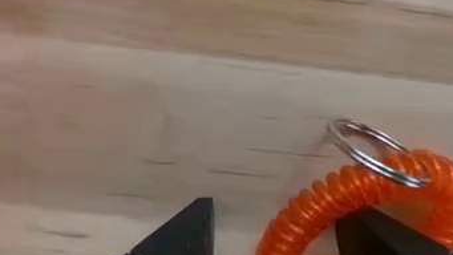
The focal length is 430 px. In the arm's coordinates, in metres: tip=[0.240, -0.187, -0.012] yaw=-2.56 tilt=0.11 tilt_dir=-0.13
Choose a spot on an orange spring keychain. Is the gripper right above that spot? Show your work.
Orange spring keychain: at (417, 179)
Where the gripper would land: (283, 215)
Offset right in the picture ≈ 0.031 m
Offset up in the picture ≈ 0.012 m
Picture right, in the arm's axes = (cos(yaw), sin(yaw)) = (cos(-2.56), sin(-2.56)) = (-0.836, -0.549)
Picture up, in the arm's axes = (-sin(yaw), cos(yaw)) = (0.549, -0.836)
Move = offset right × picture right + offset up × picture up = 0.031 × (-0.836, -0.549) + 0.012 × (0.549, -0.836) = (-0.019, -0.027) m
Goal = tip + move = (0.240, -0.187) + (-0.019, -0.027) = (0.221, -0.214) m
Distance to move = √((-0.019)² + (-0.027)²) = 0.033 m
Lined up (within 0.02 m)? 0.033 ≥ 0.02, so no
